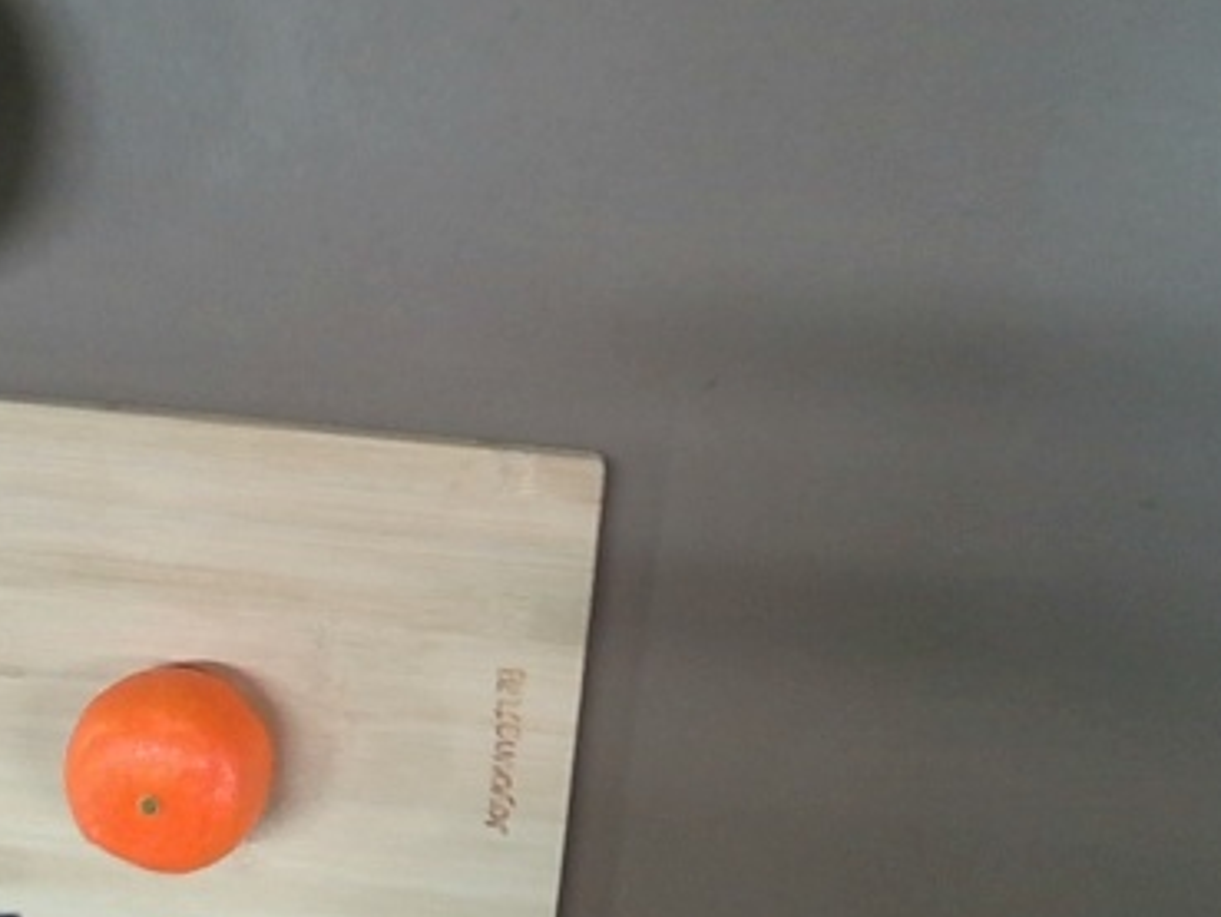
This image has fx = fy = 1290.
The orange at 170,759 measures 74 millimetres across.
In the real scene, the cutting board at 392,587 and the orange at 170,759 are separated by 102 millimetres, point to point.
